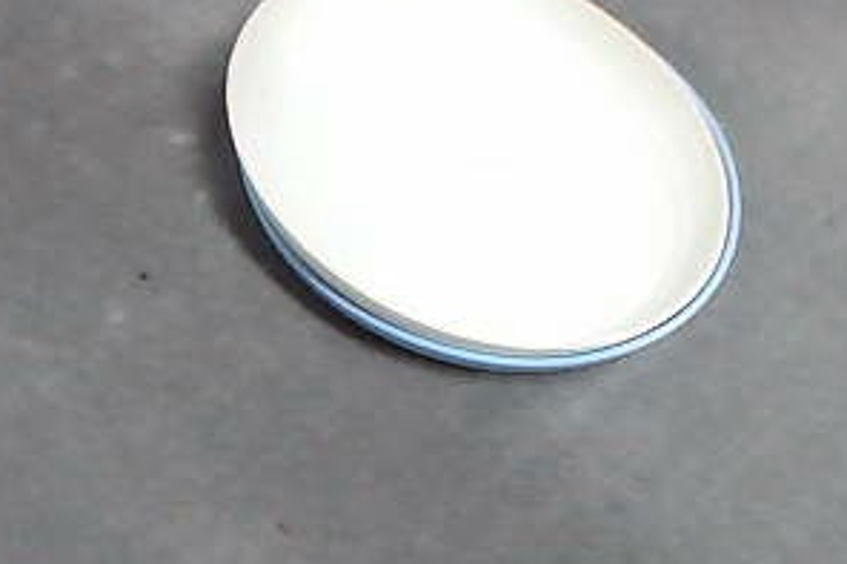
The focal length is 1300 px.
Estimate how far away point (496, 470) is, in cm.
45.0
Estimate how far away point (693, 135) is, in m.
0.536
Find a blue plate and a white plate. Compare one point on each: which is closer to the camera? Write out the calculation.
Blue plate: at (493, 365), depth ≈ 45.8 cm
White plate: at (482, 153), depth ≈ 52.4 cm
Comparison: 45.8 < 52.4
Closer: blue plate
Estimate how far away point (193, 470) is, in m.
0.427
